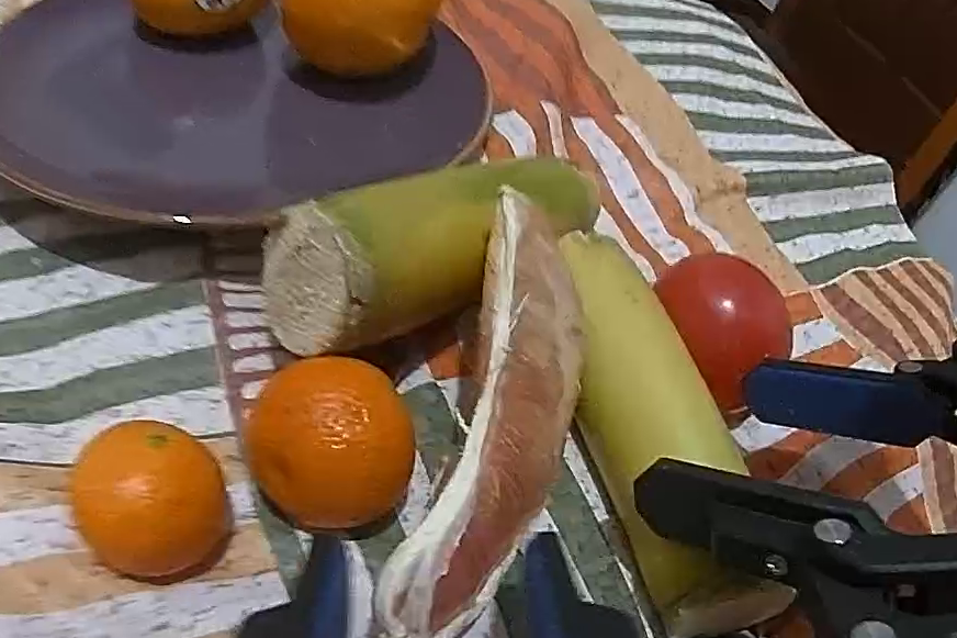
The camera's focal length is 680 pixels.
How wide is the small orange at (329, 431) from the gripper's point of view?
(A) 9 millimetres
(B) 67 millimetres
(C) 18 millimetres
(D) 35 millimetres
D
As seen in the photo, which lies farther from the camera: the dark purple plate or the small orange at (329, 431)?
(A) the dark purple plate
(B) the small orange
A
